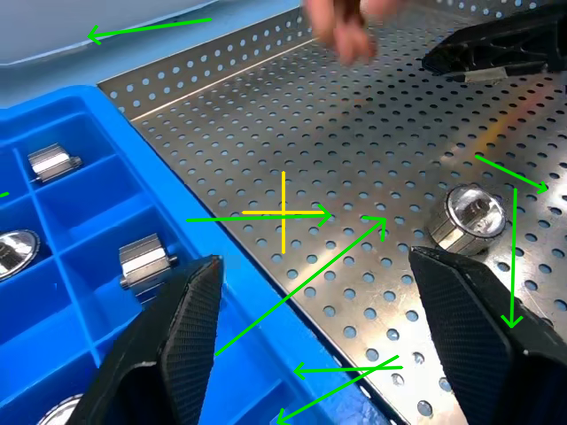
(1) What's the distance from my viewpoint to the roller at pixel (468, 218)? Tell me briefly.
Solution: Somewhere near 213 mm.
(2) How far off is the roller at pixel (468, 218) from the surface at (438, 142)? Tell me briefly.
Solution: roughly 114 mm
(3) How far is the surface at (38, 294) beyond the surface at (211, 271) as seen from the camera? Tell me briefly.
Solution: 83 mm more distance.
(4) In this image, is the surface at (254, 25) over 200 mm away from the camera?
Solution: Yep.
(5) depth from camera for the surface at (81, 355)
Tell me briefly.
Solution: Around 139 mm.
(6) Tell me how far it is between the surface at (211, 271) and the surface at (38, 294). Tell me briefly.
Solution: Approximately 139 mm.
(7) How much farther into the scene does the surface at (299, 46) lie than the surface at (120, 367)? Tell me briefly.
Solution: 384 mm.
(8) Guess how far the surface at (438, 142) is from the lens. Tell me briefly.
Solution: Looks like 304 mm.
